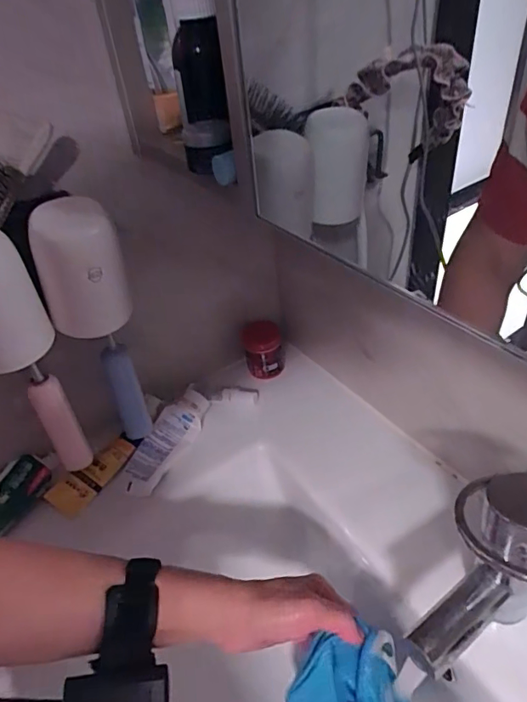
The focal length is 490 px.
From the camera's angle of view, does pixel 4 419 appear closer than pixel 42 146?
No

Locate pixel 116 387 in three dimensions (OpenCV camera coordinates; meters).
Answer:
(-0.154, 0.038, 0.511)

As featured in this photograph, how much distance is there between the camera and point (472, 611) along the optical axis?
322 mm

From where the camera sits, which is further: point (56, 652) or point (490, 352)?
point (490, 352)

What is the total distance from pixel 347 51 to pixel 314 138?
18.8 centimetres

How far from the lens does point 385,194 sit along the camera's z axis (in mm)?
696

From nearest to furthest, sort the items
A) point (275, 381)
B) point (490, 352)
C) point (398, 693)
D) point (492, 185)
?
point (398, 693) < point (490, 352) < point (492, 185) < point (275, 381)

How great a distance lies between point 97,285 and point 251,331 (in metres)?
0.314

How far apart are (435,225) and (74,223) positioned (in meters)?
0.618

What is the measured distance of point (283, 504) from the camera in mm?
590

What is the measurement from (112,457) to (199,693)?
262 millimetres

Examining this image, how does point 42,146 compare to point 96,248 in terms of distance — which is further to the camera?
point 42,146

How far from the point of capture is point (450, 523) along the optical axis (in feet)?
1.572

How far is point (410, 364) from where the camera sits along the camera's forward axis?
0.508m

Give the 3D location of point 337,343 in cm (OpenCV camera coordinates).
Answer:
(9.6, -0.9, 64.2)

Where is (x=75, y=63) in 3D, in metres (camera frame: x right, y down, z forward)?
(-0.156, -0.238, 0.405)

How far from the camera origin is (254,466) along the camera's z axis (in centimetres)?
58.4

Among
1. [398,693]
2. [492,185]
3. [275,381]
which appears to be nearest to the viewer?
[398,693]

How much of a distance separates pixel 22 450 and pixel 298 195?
1.369 ft

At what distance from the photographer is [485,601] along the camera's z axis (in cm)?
32.7

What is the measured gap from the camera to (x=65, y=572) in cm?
34.0

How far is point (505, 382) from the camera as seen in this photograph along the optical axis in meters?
0.401

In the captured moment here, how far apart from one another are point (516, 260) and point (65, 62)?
0.455 meters
